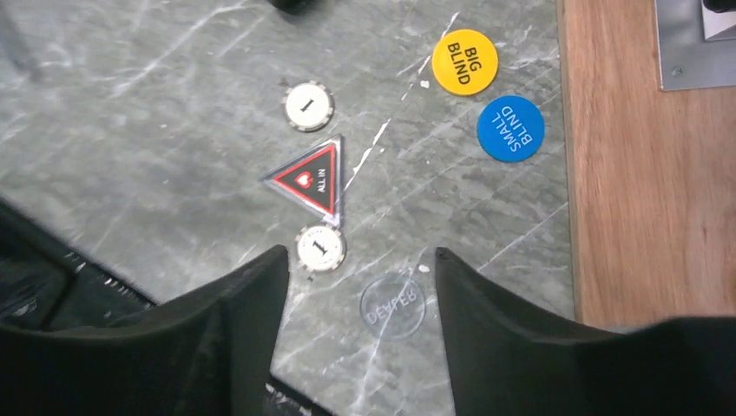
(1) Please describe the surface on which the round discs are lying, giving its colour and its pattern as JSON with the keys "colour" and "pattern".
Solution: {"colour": "grey", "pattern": "marble-like with pale veins"}
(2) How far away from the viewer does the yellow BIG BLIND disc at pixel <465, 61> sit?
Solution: Around 0.285 m.
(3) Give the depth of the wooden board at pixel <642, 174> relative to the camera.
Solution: Around 0.274 m.
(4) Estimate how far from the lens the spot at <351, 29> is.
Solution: Around 0.293 m.
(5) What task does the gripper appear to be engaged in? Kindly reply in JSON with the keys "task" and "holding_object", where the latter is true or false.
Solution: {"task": "apparently handling or arranging poker chips and markers", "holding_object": false}
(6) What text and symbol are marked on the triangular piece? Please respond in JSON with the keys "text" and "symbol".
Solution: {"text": "ALL IN", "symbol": "heart"}
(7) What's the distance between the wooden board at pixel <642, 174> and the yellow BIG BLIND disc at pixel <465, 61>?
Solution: Around 0.155 m.
